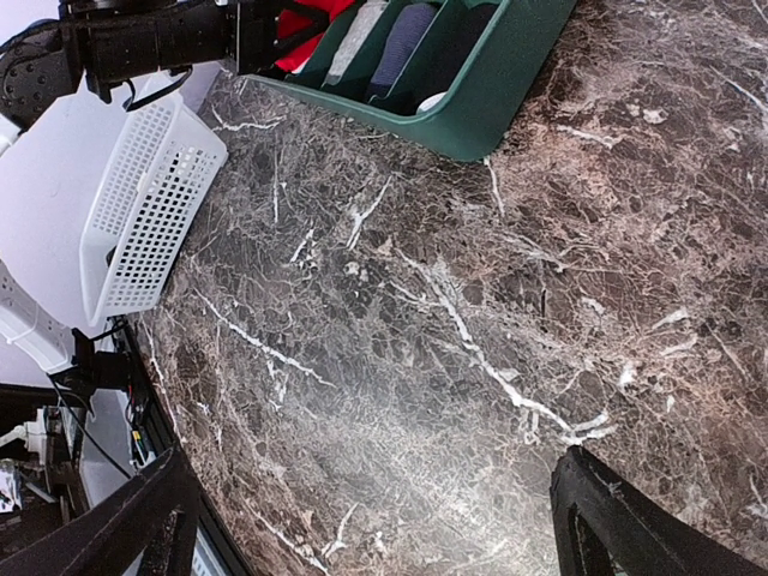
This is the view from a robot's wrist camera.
aim check on the light grey roll at 348,45, tolerance 2in No.
What is the forward (approach-axis) distance from the jaw tips to the light grey roll at 348,45? (in inches) A rough figure will do. Just the number. 12
